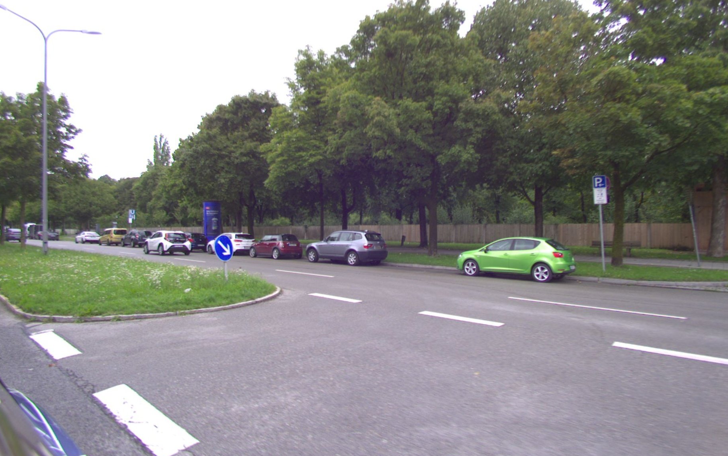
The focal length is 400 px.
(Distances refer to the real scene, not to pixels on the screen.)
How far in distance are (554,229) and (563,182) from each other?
1198cm

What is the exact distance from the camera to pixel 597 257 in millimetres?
20246

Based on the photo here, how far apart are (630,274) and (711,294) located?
2.74 metres

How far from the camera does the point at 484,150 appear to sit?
71.0ft

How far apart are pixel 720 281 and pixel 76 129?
2934cm

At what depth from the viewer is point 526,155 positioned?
62.9 feet

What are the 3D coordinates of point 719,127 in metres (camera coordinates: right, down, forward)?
(11.40, -3.11, 12.81)

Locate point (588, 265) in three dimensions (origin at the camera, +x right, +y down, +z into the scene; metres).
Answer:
(8.89, 1.44, 15.84)

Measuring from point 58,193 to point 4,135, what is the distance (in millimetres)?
3499

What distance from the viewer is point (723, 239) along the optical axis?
18.2 metres

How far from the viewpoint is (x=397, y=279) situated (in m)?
12.6

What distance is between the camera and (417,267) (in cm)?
1802

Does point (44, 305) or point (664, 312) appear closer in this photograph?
point (44, 305)

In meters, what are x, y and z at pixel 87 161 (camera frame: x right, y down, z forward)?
(-15.16, -3.51, 21.59)

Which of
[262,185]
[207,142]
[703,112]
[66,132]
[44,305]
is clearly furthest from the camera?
[262,185]

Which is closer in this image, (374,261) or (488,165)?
(374,261)

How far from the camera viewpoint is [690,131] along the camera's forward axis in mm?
12667

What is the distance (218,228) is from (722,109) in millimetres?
32544

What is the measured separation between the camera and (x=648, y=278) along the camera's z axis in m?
12.7

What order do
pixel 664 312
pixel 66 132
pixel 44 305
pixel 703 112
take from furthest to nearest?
1. pixel 66 132
2. pixel 703 112
3. pixel 664 312
4. pixel 44 305

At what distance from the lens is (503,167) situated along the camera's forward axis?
766 inches

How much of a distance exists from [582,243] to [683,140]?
19.7m
